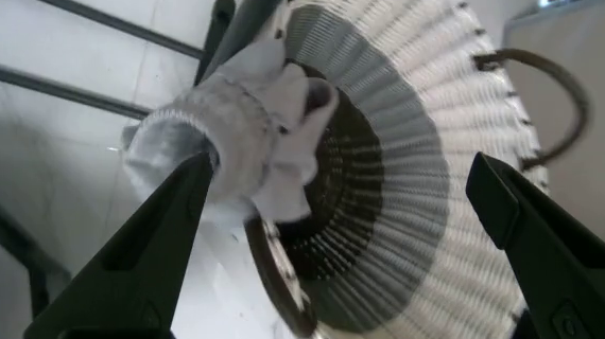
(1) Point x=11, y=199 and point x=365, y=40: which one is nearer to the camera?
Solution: point x=365, y=40
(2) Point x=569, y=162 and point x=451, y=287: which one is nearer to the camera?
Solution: point x=451, y=287
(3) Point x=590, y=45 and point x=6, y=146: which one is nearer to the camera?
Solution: point x=6, y=146
